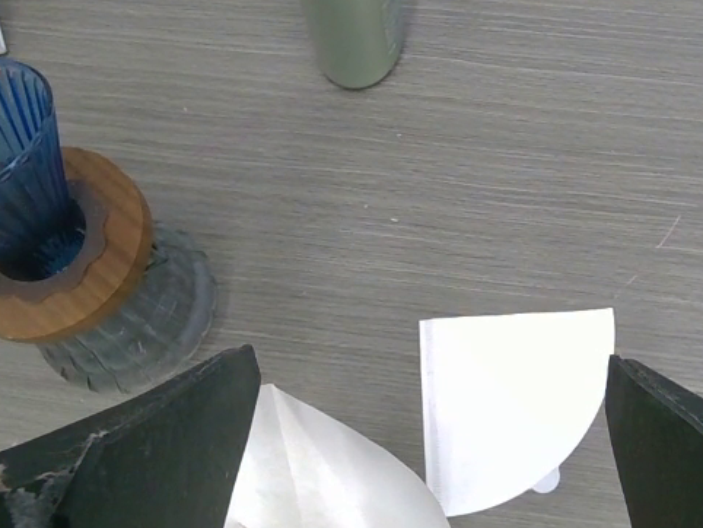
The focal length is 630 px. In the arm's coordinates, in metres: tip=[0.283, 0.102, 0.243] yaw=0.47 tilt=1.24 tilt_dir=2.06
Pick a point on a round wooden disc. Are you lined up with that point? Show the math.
Round wooden disc: pixel (56, 317)
Where the gripper would land if it went straight down: (455, 466)
Error right in the picture ≈ -0.179 m
Error up in the picture ≈ 0.055 m
Picture right, in the arm's axes = (cos(yaw), sin(yaw)) = (cos(0.47), sin(0.47)) = (0.892, 0.453)
Picture up, in the arm's axes = (-sin(yaw), cos(yaw)) = (-0.453, 0.892)
Move = error right · picture right + error up · picture up = -0.179 · (0.892, 0.453) + 0.055 · (-0.453, 0.892) = (-0.185, -0.032) m
Target = tip + move = (0.283, 0.102) + (-0.185, -0.032) = (0.098, 0.070) m
Distance to move = √((-0.185)² + (-0.032)²) = 0.188 m
Lined up (within 0.02 m)? 0.188 ≥ 0.02, so no
